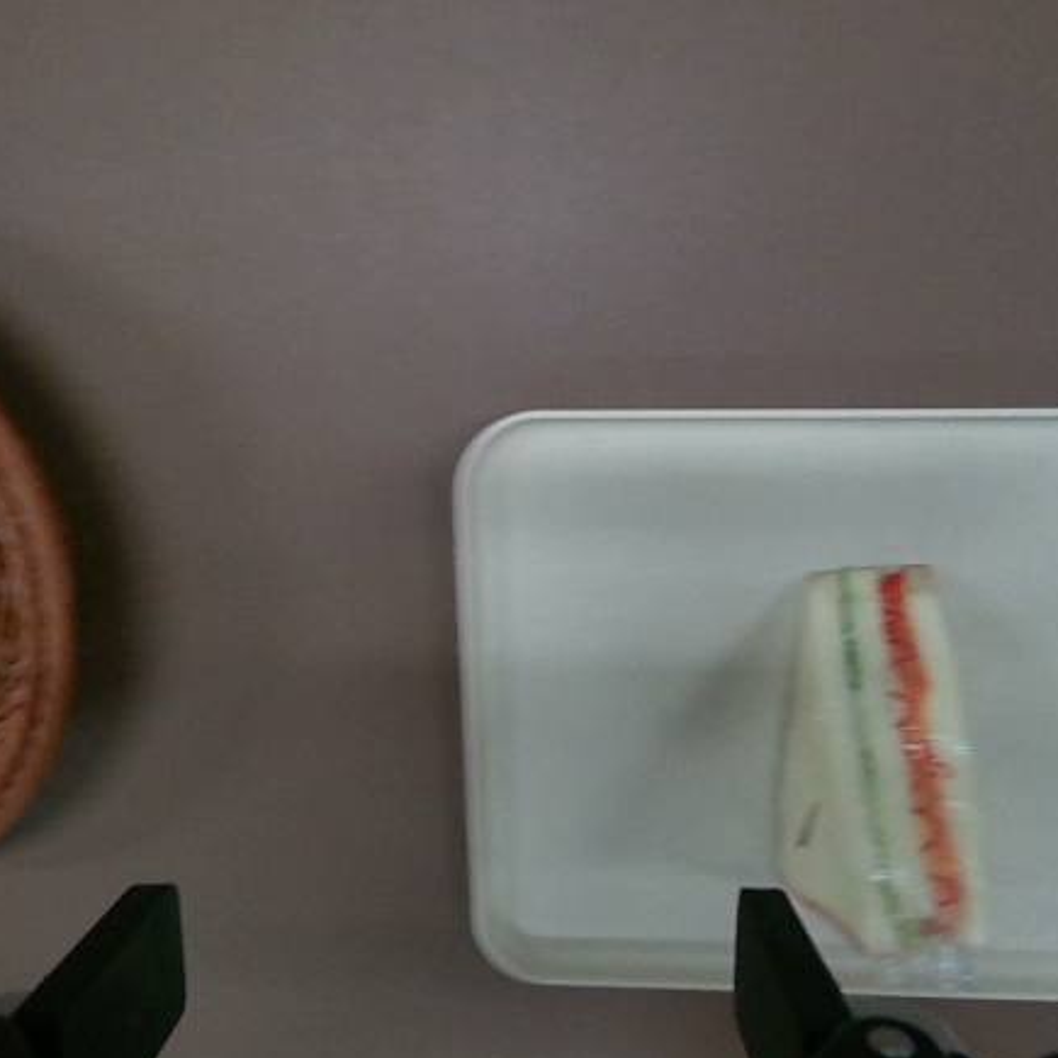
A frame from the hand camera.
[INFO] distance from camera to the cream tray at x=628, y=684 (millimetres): 407
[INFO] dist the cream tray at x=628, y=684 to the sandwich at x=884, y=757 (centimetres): 11.0
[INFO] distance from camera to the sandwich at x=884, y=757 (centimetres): 34.2
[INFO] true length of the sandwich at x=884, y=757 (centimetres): 14.6
